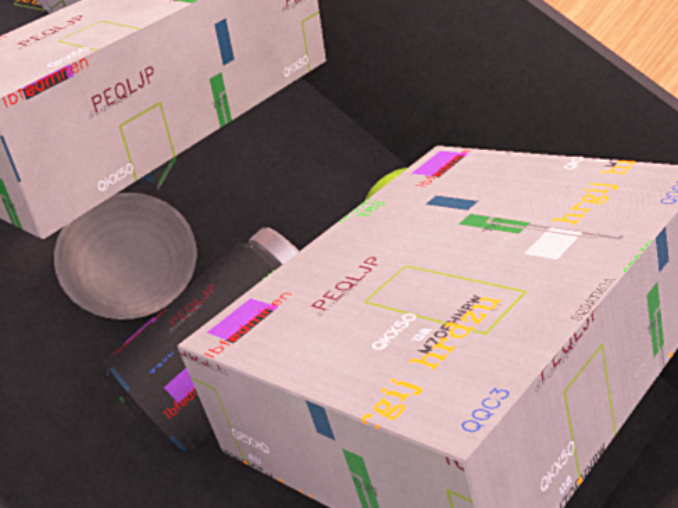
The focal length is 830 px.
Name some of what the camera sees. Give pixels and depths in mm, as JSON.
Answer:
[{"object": "bowl", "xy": [125, 257], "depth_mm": 603}, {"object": "box", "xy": [464, 343], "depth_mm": 308}]

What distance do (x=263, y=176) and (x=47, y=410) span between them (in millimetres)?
238

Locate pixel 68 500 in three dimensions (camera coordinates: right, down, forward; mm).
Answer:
(-174, 159, 530)

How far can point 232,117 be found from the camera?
0.445m

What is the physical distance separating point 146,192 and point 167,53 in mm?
250

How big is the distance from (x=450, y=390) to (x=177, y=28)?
224 mm

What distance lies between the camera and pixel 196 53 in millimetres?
411

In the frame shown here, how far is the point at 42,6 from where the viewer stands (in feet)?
1.641

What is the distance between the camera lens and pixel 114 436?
551 mm

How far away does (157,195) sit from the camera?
2.077ft

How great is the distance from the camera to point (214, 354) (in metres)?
0.345

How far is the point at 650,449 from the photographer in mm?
588

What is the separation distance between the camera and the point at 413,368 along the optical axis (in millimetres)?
303

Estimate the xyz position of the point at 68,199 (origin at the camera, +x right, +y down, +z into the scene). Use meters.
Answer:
(-0.125, -0.025, 0.376)
